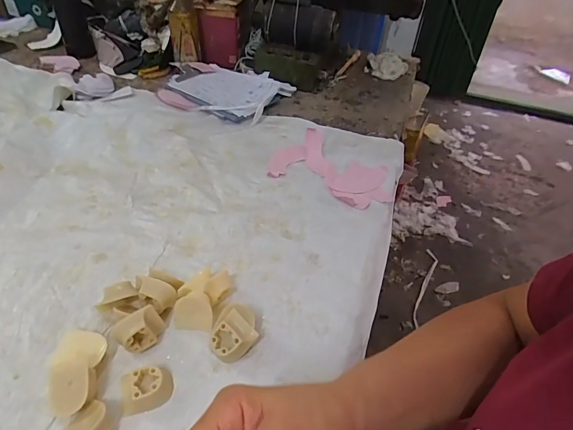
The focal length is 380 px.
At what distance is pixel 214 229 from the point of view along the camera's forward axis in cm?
54.4

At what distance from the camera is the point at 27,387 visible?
37.1 cm

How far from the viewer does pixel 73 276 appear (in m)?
0.474

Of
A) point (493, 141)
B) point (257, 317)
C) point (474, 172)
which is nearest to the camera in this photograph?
point (257, 317)

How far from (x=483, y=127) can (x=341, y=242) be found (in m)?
2.180

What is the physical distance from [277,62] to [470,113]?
2.004m

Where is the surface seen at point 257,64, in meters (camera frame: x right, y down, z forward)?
(-0.067, -0.344, 0.879)

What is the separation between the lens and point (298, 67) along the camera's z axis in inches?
34.07

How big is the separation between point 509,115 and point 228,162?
8.094 feet

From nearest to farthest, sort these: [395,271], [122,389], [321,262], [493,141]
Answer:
[122,389] → [321,262] → [395,271] → [493,141]

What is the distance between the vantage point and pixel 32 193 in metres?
0.571

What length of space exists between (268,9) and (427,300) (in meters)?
1.041

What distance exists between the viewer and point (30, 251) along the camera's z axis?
19.52 inches

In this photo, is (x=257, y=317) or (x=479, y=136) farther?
(x=479, y=136)

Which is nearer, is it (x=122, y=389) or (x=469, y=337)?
(x=469, y=337)

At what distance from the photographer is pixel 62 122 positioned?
66.7 cm

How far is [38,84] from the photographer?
807 mm

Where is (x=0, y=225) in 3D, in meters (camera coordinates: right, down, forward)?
(-0.389, 0.014, 0.523)

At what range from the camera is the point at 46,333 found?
41.5 centimetres

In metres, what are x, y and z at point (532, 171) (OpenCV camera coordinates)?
(1.248, -0.223, 1.948)

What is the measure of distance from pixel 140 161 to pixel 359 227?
1.236 feet

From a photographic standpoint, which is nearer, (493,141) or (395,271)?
(395,271)

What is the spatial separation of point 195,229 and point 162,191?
10.4 cm
